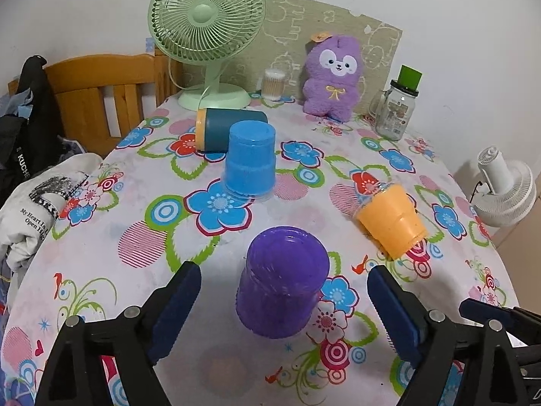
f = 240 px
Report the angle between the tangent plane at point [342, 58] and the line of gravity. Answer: 40°
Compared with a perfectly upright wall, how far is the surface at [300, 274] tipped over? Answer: 84°
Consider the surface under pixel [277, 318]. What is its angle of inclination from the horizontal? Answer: 83°
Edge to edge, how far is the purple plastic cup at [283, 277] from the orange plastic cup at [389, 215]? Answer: 12 cm
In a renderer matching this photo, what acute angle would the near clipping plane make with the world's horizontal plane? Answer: 46°
